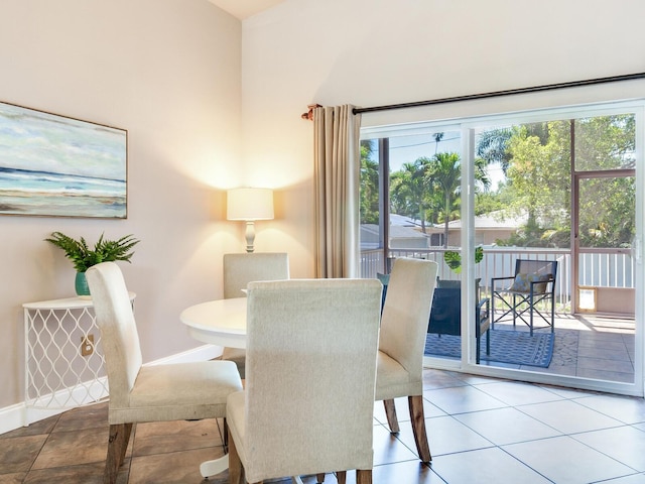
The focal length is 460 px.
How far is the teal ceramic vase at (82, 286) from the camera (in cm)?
270.7
